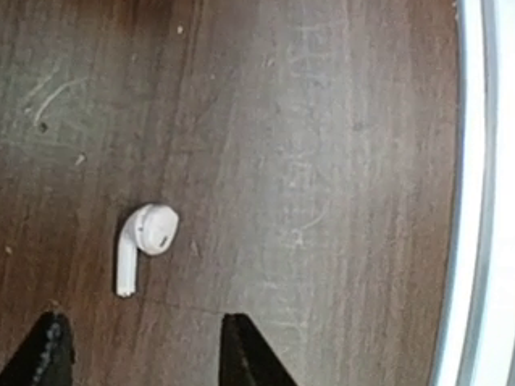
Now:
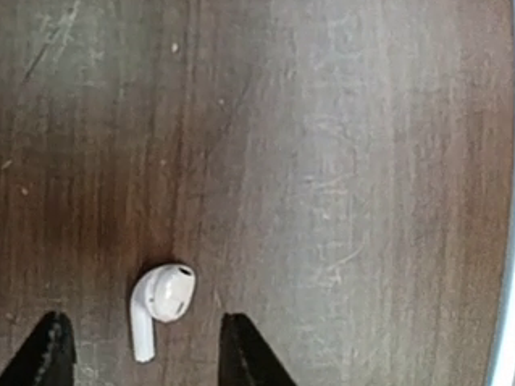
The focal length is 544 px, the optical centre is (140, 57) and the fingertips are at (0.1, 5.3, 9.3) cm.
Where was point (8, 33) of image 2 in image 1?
[46, 4]
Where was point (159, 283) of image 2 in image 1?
[148, 216]
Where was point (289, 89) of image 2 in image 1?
[268, 74]
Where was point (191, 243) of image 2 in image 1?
[177, 192]
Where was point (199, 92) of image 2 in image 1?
[196, 67]
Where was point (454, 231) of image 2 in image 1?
[403, 215]
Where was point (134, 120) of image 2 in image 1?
[140, 84]
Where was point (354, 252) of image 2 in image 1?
[315, 220]
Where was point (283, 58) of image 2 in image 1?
[265, 50]
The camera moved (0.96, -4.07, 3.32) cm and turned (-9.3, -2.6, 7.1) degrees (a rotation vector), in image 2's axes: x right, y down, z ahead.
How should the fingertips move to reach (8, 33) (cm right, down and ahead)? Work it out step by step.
Match in image 1: (46, 4)
Lens distortion: small
With the camera's turn undone = (46, 4) rotated by (9.3, 2.6, -7.1) degrees = (58, -76)
Parallax in y = -76 - 33 = -109 px
Pixels from centre = -76 - 57 = -133 px
Depth = (focal length × move down - pixels from centre × move ahead) / parallax = (544 × (-4.07) - (-133) × 3.32) / (-109) = (-2214.08 - (-441.56)) / (-109) = -1772.52 / (-109) = 16.3 cm
Right of the camera = (x - centre x) × depth / focal length = (8 - 140) × 16.3 / 544 = -4.0 cm
Down from the camera = (y - centre y) × depth / focal length = (33 - 57) × 16.3 / 544 = -0.7 cm
Offset = (right, down, depth) - fingertips = (-4.0, -0.7, 16.3) - (0.1, 5.3, 9.3) = (-4.1, -6.0, 7.0) cm
Between the fingers? no
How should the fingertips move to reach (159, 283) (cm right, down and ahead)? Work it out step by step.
Match in image 1: (148, 216)
Lens distortion: large, but it has little effect on this depth
With the camera's turn undone = (148, 216) rotated by (9.3, 2.6, -7.1) degrees = (186, 121)
Parallax in y = 121 - 283 = -162 px
Pixels from centre = 121 - 57 = 64 px
Depth = (focal length × move down - pixels from centre × move ahead) / parallax = (544 × (-4.07) - 64 × 3.32) / (-162) = (-2214.08 - 212.48) / (-162) = -2426.56 / (-162) = 15.0 cm
Right of the camera ≈ 0.6 cm
Down from the camera ≈ 6.6 cm
Offset = (right, down, depth) - fingertips = (0.6, 6.6, 15.0) - (0.1, 5.3, 9.3) = (0.5, 1.3, 5.7) cm
Between the fingers? no
